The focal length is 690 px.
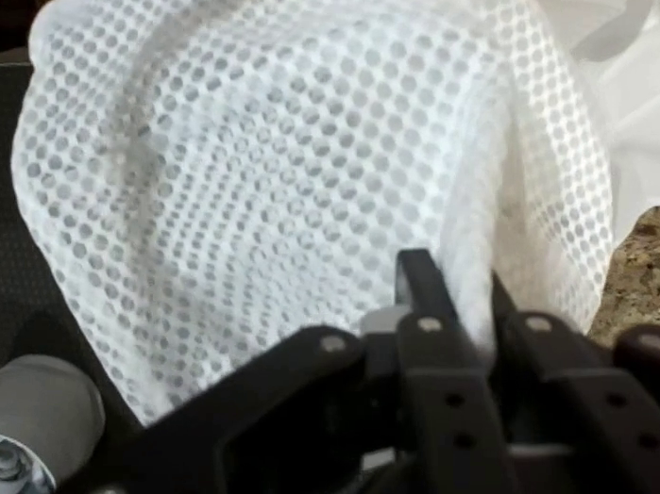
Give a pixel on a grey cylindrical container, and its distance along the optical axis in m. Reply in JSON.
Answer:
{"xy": [8, 448], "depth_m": 1.609}

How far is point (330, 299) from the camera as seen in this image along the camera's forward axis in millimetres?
181

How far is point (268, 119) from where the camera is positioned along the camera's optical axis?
18.2 cm

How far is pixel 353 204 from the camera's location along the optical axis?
0.18 metres

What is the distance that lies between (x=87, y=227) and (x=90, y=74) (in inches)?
1.68

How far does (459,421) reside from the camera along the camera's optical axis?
3.69 inches

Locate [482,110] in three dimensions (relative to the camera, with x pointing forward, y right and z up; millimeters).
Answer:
(168, 37, 33)

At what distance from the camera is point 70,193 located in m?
0.19

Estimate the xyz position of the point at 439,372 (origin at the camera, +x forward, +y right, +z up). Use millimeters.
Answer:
(106, 17, -19)

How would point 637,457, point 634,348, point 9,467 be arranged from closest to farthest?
point 637,457 < point 634,348 < point 9,467

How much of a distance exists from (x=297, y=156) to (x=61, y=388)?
70.04 inches

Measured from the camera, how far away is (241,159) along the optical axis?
185 millimetres

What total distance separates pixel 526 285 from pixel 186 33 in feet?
0.37

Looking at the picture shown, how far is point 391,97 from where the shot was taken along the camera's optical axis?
174 mm

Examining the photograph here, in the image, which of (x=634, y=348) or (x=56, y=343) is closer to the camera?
(x=634, y=348)

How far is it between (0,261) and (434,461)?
1894 mm

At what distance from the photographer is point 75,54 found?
192 mm

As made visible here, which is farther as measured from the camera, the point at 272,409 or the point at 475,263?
the point at 475,263
